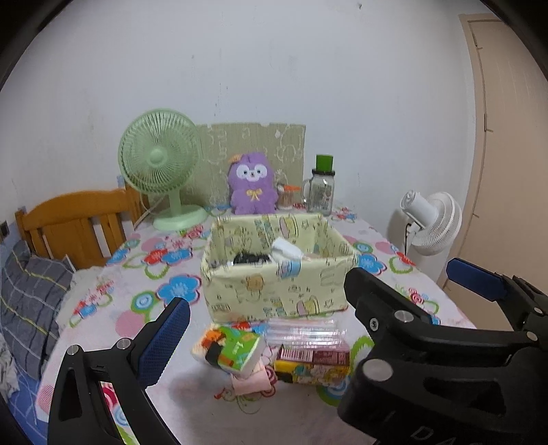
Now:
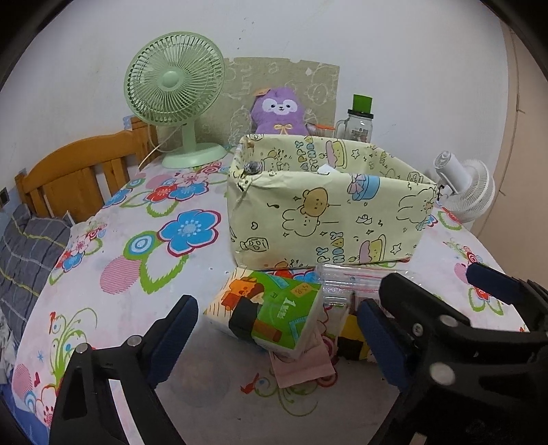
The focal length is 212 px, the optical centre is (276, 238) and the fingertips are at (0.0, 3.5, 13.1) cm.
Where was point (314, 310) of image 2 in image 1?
[255, 349]
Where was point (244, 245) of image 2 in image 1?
[214, 308]
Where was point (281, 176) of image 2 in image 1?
[231, 269]
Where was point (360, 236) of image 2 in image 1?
[294, 299]
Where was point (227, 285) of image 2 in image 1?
[204, 334]
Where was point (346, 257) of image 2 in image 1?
[287, 312]
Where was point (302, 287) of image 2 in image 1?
[248, 335]
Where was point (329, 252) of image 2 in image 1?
[273, 310]
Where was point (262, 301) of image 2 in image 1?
[224, 344]
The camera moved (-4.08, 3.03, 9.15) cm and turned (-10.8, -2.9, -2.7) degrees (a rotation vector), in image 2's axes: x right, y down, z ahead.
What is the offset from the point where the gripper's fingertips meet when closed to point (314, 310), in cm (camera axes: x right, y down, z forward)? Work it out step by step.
Same point in image 1: (255, 349)
Lens distortion: too large to triangulate
Depth: about 13.0 cm
Right of the camera: about 2.5 cm
Down from the camera: about 4.6 cm
From the fingertips = (right, down, depth) - fingertips = (2.5, 4.6, 13.0) - (0.0, 3.5, 13.1) = (2.5, 1.1, -0.1) cm
Between the fingers? maybe
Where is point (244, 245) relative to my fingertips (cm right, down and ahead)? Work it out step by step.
Same point in image 1: (214, 308)
Lens distortion: too large to triangulate
Depth: about 17.2 cm
Right of the camera = (x - centre x) * depth / focal length = (244 - 276) * 17.2 / 212 = -2.6 cm
Down from the camera = (y - centre y) * depth / focal length = (245 - 238) * 17.2 / 212 = 0.6 cm
From the fingertips = (right, down, depth) - fingertips = (-2.6, 0.6, 17.2) - (0.0, 3.5, 13.1) = (-2.6, -2.9, 4.1) cm
Between the fingers? no
